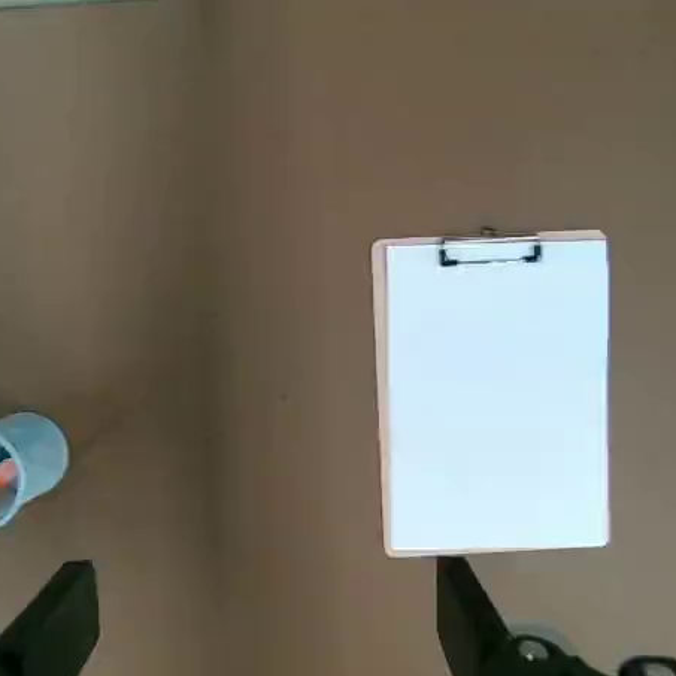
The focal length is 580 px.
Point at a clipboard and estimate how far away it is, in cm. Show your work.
Pixel: (491, 320)
Edge pixels: (488, 228), (501, 549)
Size in the image = sqrt((501 - 488)^2 + (549 - 228)^2) = 321 px
Real size: about 31.6 cm
Distance from the camera = focal length * real size / size in the image = 580 * 31.6 / 321 = 57.1 cm
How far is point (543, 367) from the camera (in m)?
0.562
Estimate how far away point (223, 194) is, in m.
0.556
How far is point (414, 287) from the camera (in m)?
0.558
